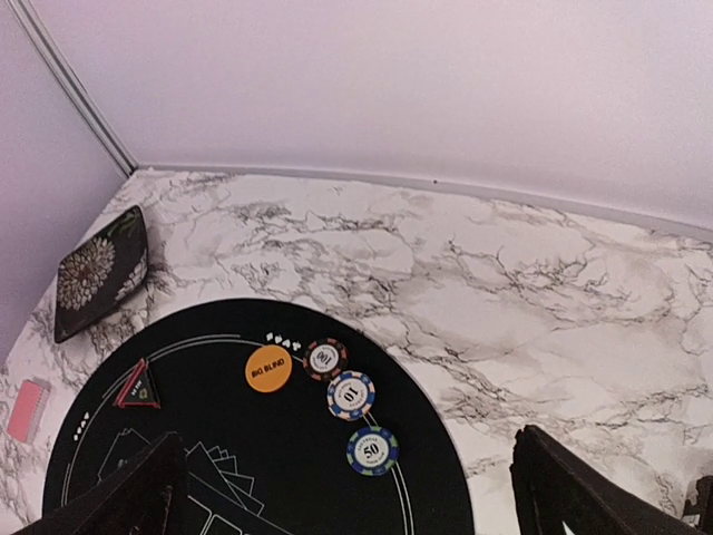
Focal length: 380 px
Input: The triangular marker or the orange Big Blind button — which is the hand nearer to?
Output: orange Big Blind button
